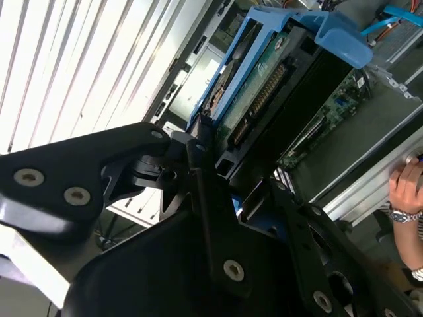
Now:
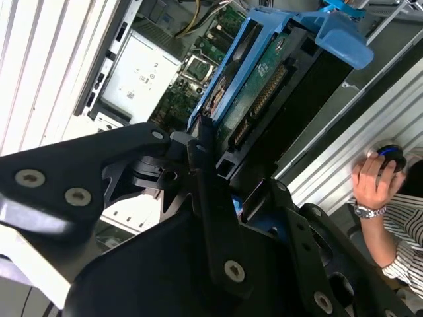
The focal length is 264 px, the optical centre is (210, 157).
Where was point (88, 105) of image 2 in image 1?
[157, 115]
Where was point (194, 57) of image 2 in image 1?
hidden
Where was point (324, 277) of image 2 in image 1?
on the gripper
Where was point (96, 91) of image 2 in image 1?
[167, 101]
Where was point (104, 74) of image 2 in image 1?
[177, 85]
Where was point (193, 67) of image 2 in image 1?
hidden
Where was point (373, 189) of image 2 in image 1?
[412, 194]
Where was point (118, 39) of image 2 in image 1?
[195, 52]
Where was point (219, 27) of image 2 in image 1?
hidden
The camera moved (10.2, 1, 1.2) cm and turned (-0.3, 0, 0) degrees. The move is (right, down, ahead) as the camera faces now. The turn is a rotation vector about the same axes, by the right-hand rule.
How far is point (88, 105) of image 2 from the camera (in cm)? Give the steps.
Match in image 1: (157, 115)
Lens distortion: small
With the camera's turn undone = (157, 115) rotated by (0.3, 0, 0) degrees = (157, 114)
Shift in x = 157 - 88 = 69 px
Pixels from centre = 157 - 210 = -53 px
Depth = (focal length * move right - pixels from centre * move ahead) / shift = (264 * 10.2 - (-53) * 1.2) / 69 = (2692.8 - (-63.6)) / 69 = 2756.4 / 69 = 39.9 cm
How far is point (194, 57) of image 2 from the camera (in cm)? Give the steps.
Match in image 1: hidden, so can't triangulate
Depth by eye ≈ 47.6 cm
